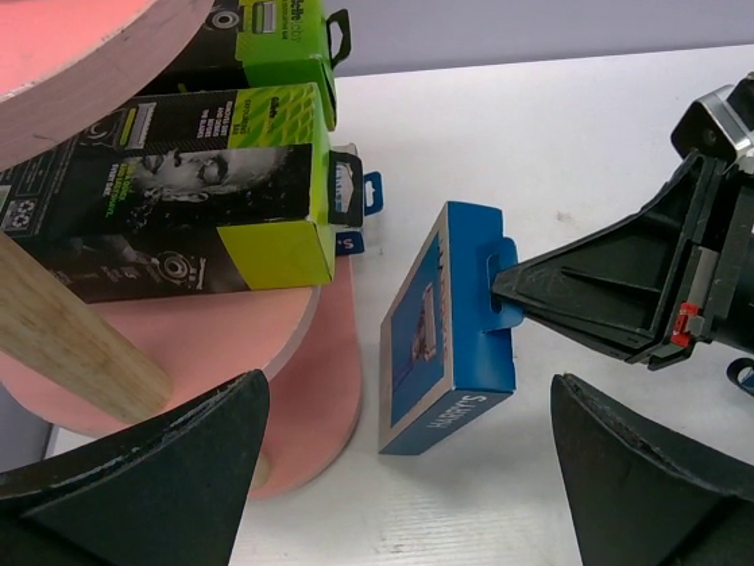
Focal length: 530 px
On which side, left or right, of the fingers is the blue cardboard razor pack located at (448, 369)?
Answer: right
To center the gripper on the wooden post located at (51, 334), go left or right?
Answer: left
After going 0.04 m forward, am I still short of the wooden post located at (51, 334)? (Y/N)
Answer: N
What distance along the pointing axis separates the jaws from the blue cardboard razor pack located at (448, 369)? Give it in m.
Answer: roughly 0.065 m
